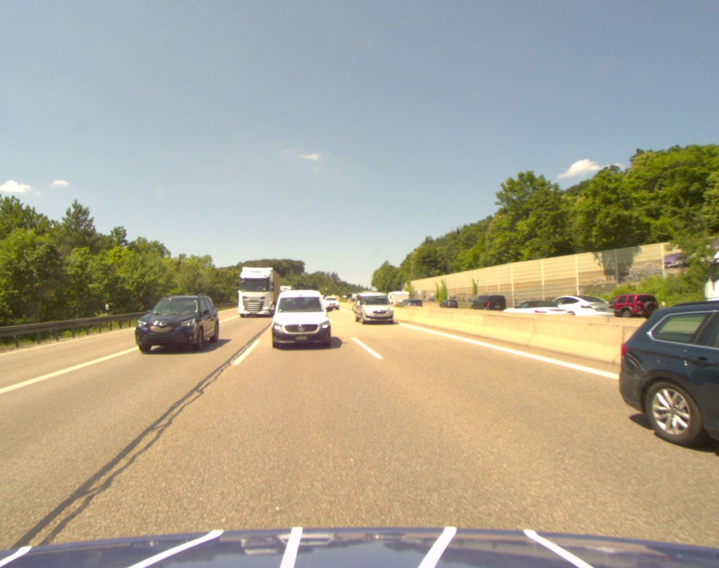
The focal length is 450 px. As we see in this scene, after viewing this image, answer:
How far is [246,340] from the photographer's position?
16965 millimetres

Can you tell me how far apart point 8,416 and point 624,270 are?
55.4m

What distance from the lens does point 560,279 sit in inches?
2219

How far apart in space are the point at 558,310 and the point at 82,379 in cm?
1855

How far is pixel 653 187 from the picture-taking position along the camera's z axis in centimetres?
5654

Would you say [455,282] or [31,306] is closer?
[31,306]

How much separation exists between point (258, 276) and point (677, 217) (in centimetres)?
3926

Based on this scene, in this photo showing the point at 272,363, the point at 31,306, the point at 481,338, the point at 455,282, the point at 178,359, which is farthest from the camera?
the point at 455,282

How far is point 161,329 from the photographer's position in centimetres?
1197

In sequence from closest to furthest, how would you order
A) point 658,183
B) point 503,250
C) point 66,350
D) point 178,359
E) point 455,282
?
point 178,359, point 66,350, point 658,183, point 503,250, point 455,282

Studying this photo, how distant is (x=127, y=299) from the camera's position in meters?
41.8

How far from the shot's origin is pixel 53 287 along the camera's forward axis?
94.8ft

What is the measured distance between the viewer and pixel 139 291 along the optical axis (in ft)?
141

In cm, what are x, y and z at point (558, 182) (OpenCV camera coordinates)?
(2351, -1204, 5946)

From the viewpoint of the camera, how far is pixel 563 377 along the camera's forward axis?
9333 millimetres

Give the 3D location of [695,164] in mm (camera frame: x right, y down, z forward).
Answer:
(31594, -11324, 48986)

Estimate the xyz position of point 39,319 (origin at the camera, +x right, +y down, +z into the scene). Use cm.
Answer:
(-2131, 237, 2730)

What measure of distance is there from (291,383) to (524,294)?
2189 inches

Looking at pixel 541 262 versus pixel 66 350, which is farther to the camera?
pixel 541 262

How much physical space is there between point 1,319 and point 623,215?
55.7 metres

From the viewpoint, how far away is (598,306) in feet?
77.3

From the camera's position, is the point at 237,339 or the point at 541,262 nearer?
the point at 237,339

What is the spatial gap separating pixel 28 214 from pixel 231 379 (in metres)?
66.1
